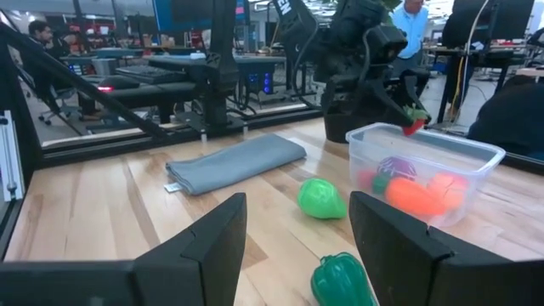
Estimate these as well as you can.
Depth of the spot at pixel x=259, y=205 from the viewer (centimetres)? Number only.
38.2
What distance is there between the spot at pixel x=158, y=227 and the spot at pixel x=257, y=201 (centimetres)? Number only.
13.3
Depth reading at the spot at pixel x=266, y=206 (centimetres)? Number only.
38.0
Depth reading at the spot at pixel x=158, y=227 (centimetres)? Number only.
33.5
Between the spot at pixel x=403, y=186 and the spot at pixel x=232, y=34, what's closest to the camera?
spot at pixel x=403, y=186
What is the depth value of the spot at pixel x=257, y=201 (centimetres)? Number only.
39.2
What's the camera depth reading for the spot at pixel x=156, y=187 (centimetres)? Number only.
42.8
